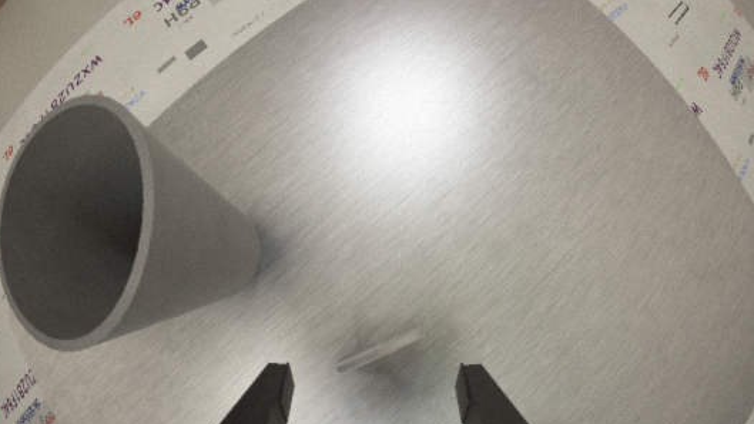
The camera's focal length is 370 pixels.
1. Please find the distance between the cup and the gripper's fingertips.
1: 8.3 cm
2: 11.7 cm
2
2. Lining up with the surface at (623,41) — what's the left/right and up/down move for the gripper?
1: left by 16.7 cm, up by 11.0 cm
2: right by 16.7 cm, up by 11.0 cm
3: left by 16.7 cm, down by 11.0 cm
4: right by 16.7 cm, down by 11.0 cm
2
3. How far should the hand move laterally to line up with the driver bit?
right by 0.2 cm
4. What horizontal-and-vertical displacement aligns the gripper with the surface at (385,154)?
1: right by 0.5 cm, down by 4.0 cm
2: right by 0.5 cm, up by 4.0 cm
2
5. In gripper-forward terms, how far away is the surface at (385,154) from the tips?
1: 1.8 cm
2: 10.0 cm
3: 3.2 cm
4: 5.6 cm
2
